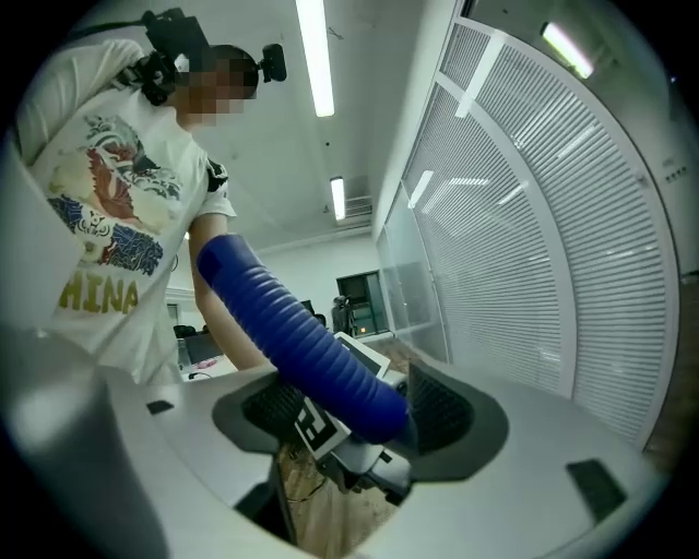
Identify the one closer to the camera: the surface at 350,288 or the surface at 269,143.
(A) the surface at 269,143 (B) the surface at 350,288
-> A
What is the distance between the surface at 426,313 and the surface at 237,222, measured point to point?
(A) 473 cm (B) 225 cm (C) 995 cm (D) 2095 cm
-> A
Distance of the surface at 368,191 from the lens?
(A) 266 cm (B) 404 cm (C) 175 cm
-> B
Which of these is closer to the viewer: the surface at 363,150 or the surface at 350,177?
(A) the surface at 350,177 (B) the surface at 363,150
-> B
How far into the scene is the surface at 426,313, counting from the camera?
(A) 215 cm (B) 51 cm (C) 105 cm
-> A
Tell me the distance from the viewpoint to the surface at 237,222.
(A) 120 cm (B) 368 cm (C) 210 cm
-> B
